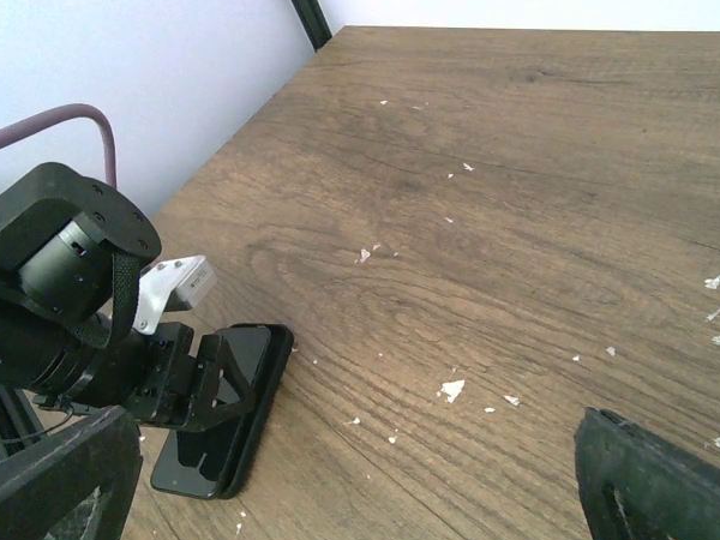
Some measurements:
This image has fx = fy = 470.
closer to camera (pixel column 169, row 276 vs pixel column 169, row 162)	Pixel column 169, row 276.
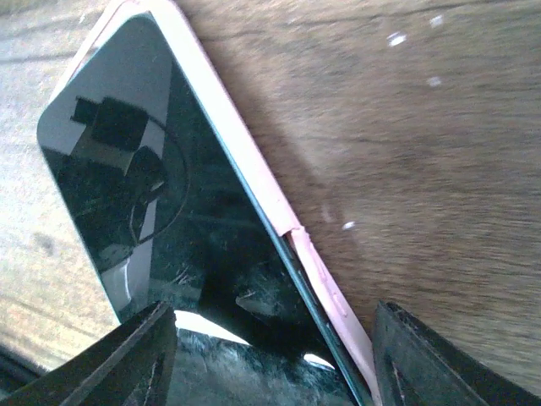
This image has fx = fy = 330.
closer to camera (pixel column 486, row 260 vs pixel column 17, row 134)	Pixel column 486, row 260.
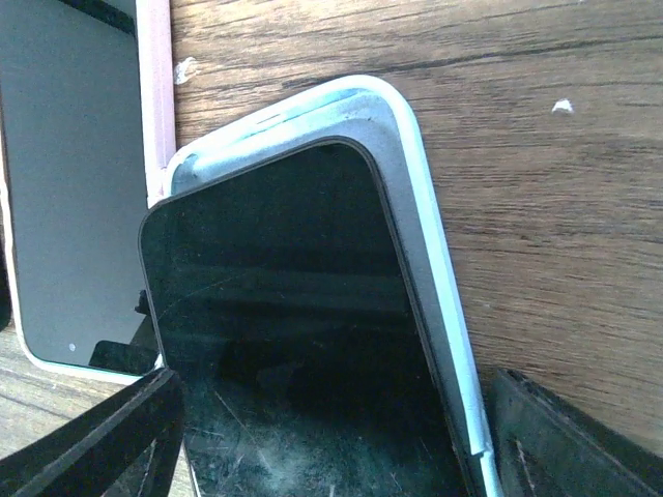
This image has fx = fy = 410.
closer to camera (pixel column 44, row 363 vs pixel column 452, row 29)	Pixel column 452, row 29.
